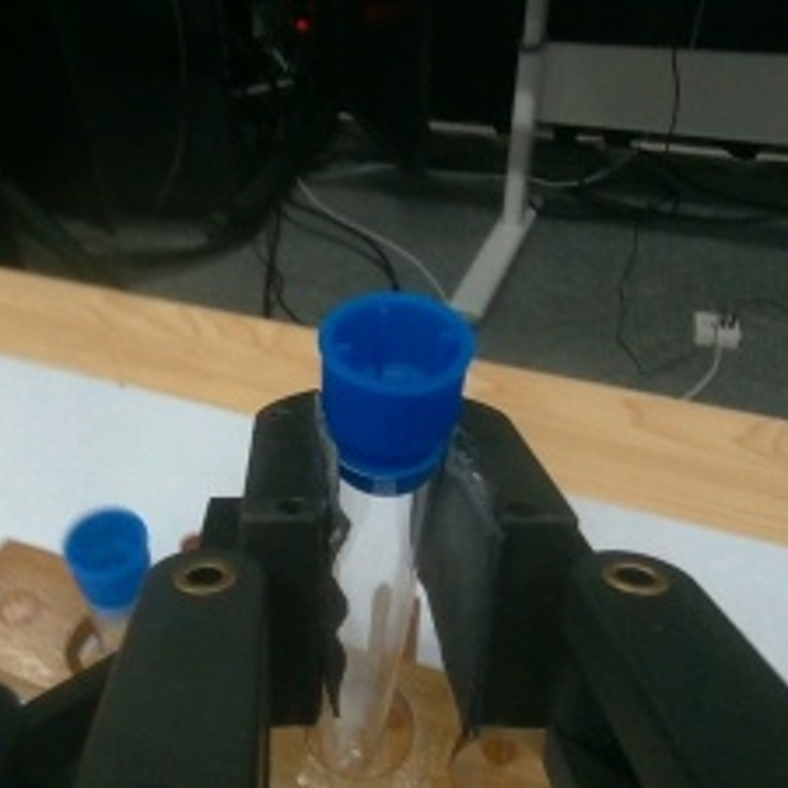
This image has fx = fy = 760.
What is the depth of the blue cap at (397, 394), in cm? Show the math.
Physical size ≈ 2.1 cm
Opposite edges: (397, 295), (397, 492)
Size in the image = 492 - 295 = 197 px
Depth = focal length × physical size / size in the image = 760 × 2.1 / 197 = 8.1 cm
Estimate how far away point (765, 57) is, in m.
1.29
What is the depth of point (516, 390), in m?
0.39
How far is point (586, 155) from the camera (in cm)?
189.5
